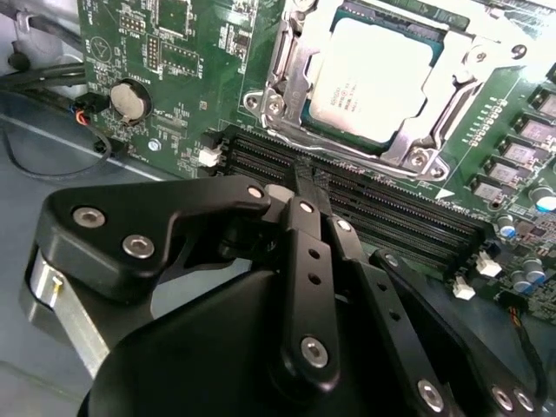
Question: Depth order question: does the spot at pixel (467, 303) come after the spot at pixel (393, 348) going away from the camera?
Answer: yes

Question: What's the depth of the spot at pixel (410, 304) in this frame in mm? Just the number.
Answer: 104

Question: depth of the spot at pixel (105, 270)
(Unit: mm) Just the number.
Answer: 66

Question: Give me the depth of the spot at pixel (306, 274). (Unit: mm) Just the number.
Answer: 82

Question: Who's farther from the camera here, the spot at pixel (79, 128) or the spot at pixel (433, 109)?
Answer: spot at pixel (79, 128)

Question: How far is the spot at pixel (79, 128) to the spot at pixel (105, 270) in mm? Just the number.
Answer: 194

